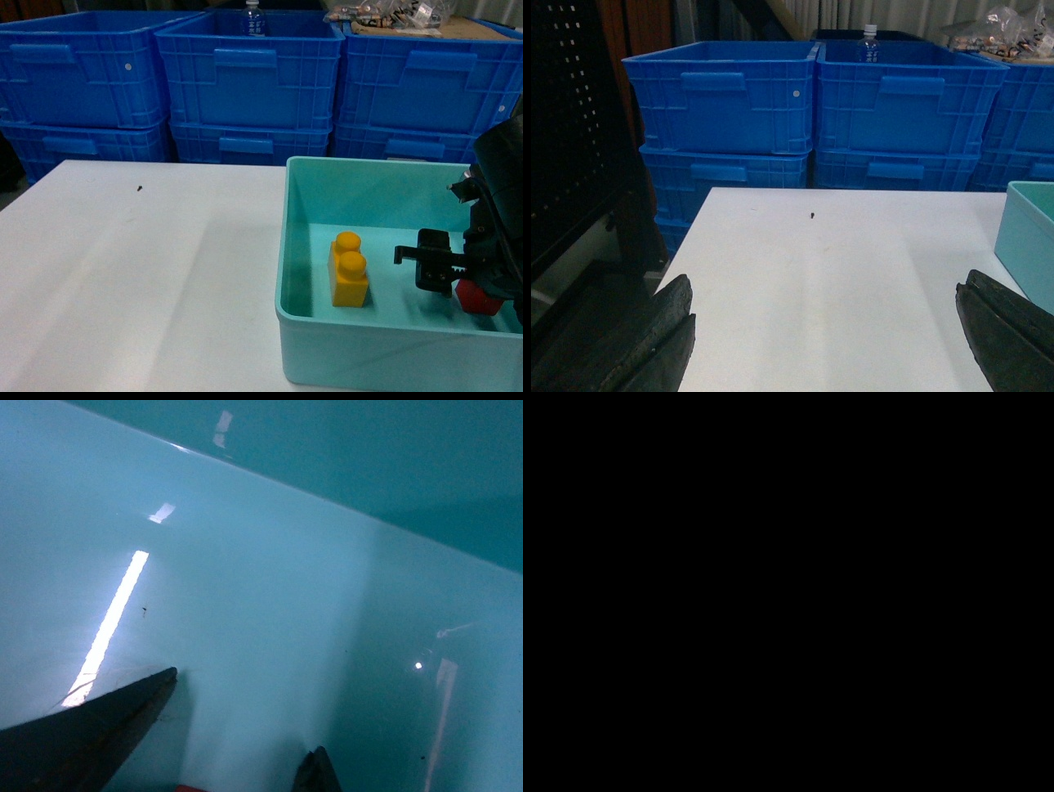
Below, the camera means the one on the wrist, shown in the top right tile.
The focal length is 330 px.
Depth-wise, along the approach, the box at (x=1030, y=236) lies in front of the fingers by 21.9 cm.
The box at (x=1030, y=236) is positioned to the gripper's right.
